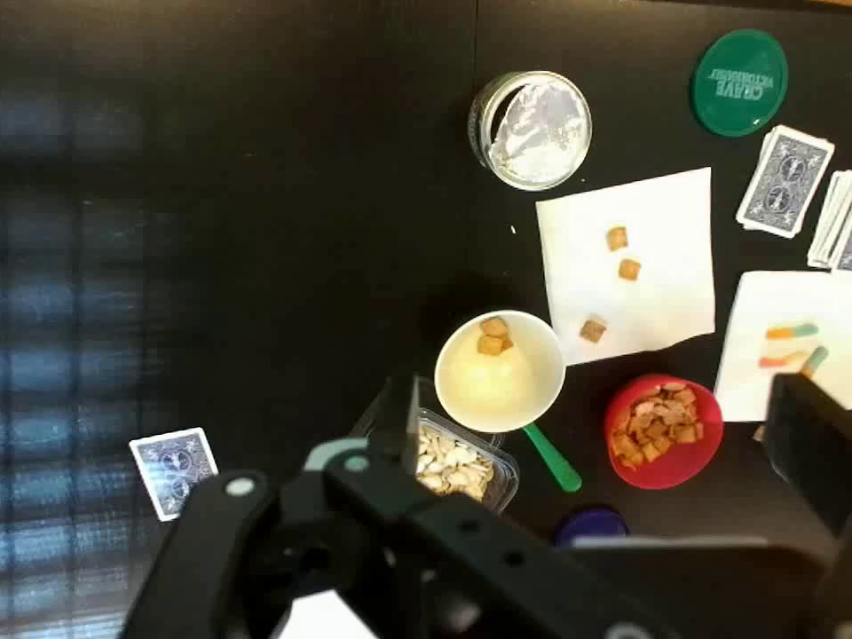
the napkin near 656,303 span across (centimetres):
16.4
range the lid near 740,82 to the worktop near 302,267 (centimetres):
41.3
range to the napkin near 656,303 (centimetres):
63.1
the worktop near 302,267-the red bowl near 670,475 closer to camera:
worktop
